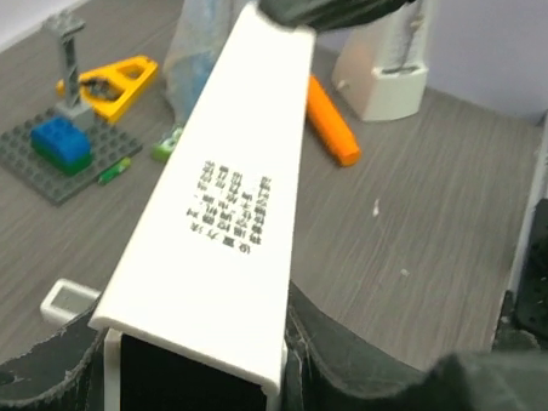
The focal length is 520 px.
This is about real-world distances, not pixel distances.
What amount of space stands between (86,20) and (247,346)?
2.694 ft

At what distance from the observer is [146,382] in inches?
3.37

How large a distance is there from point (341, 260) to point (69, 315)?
0.274m

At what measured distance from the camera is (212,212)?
10.8 cm

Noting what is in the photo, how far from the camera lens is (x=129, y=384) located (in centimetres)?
8.5

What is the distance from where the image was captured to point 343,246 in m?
0.565

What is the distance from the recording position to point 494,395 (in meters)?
0.036

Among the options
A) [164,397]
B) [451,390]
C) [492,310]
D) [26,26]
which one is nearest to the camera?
[451,390]

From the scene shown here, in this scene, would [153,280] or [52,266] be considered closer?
[153,280]

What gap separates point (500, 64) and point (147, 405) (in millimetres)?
821

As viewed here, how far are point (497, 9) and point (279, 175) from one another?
740mm

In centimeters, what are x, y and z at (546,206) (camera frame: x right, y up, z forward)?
(31.4, -0.2, 64.6)

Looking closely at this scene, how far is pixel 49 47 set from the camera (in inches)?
28.52

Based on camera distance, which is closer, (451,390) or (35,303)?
(451,390)

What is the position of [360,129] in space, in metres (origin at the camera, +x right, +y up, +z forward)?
(0.112, 0.100, 0.708)

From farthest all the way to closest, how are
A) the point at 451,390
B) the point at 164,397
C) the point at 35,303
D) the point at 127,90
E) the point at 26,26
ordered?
the point at 26,26 → the point at 127,90 → the point at 35,303 → the point at 164,397 → the point at 451,390

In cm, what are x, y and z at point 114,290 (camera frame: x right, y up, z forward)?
(-2.8, -1.5, 8.8)

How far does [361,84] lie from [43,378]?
0.682m

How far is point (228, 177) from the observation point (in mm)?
117

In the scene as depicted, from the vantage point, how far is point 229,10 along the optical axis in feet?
1.887

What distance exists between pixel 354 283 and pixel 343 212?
0.094 meters

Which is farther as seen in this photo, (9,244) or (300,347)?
(9,244)

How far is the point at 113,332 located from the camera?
87mm
